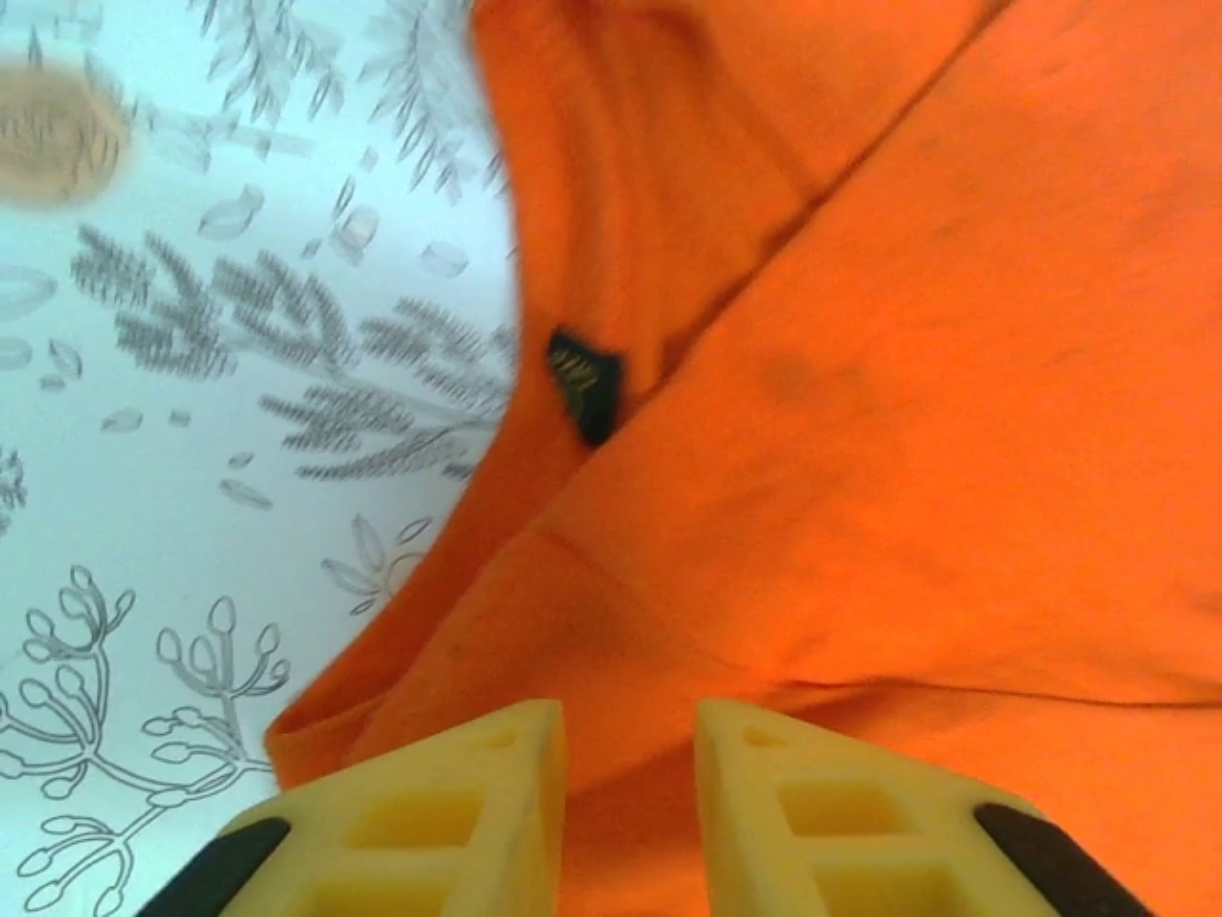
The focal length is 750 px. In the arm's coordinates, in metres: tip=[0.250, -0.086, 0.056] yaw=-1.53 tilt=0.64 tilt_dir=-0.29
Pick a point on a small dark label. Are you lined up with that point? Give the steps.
Small dark label: pixel (585, 383)
Going straight down, the gripper lands at: (586, 694)
Gap right in the image ≈ 0.000 m
Gap up in the image ≈ 0.053 m
Image right, in the arm's axes = (cos(yaw), sin(yaw)) = (cos(-1.53), sin(-1.53)) = (0.041, -0.999)
Image up, in the arm's axes = (-sin(yaw), cos(yaw)) = (0.999, 0.041)
Move = gap right × image right + gap up × image up = 0.000 × (0.041, -0.999) + 0.053 × (0.999, 0.041) = (0.053, 0.002) m
New position = tip + move = (0.250, -0.086) + (0.053, 0.002) = (0.303, -0.084) m
Length of the move = √(0.053² + 0.002²) = 0.053 m
Lined up (within 0.02 m)? 0.053 ≥ 0.02, so no
